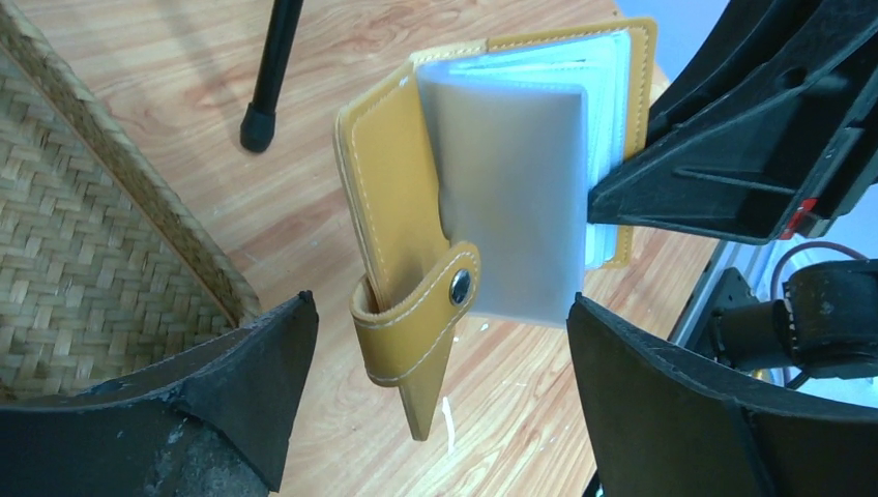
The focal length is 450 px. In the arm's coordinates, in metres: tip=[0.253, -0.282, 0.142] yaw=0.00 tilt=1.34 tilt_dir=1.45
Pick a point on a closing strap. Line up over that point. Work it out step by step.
Closing strap: at (461, 288)
Going straight down, the gripper lands at: (443, 304)
Gap right in the image ≈ -0.007 m (as if seen from straight overhead; perspective puts the point's pixel right of the landing spot)
Gap up in the image ≈ -0.003 m
Image right, in the arm's axes = (cos(yaw), sin(yaw)) = (cos(0.00), sin(0.00)) = (1.000, 0.000)
Image up, in the arm's axes = (-sin(yaw), cos(yaw)) = (0.000, 1.000)
Move = gap right × image right + gap up × image up = -0.007 × (1.000, 0.000) + (-0.003) × (0.000, 1.000) = (-0.007, -0.003) m
New position = tip + move = (0.253, -0.282) + (-0.007, -0.003) = (0.246, -0.285) m
Distance to move = √((-0.007)² + (-0.003)²) = 0.008 m
Lined up already (within 0.02 m)? 0.008 < 0.02, so yes
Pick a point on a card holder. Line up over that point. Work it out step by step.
Card holder: at (388, 197)
Going straight down, the gripper lands at: (443, 304)
Gap right in the image ≈ -0.034 m
Gap up in the image ≈ 0.013 m
Image right, in the arm's axes = (cos(yaw), sin(yaw)) = (cos(0.00), sin(0.00)) = (1.000, 0.000)
Image up, in the arm's axes = (-sin(yaw), cos(yaw)) = (0.000, 1.000)
Move = gap right × image right + gap up × image up = -0.034 × (1.000, 0.000) + 0.013 × (0.000, 1.000) = (-0.034, 0.013) m
New position = tip + move = (0.253, -0.282) + (-0.034, 0.013) = (0.219, -0.269) m
Distance to move = √((-0.034)² + 0.013²) = 0.036 m
Lined up already (within 0.02 m)? 0.036 ≥ 0.02, so no
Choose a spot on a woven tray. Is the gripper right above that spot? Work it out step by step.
Woven tray: at (93, 238)
Going straight down, the gripper lands at: (443, 304)
Gap right in the image ≈ -0.126 m
Gap up in the image ≈ 0.047 m
Image right, in the arm's axes = (cos(yaw), sin(yaw)) = (cos(0.00), sin(0.00)) = (1.000, 0.000)
Image up, in the arm's axes = (-sin(yaw), cos(yaw)) = (0.000, 1.000)
Move = gap right × image right + gap up × image up = -0.126 × (1.000, 0.000) + 0.047 × (0.000, 1.000) = (-0.126, 0.047) m
New position = tip + move = (0.253, -0.282) + (-0.126, 0.047) = (0.127, -0.235) m
Distance to move = √((-0.126)² + 0.047²) = 0.134 m
Lined up (within 0.02 m)? 0.134 ≥ 0.02, so no
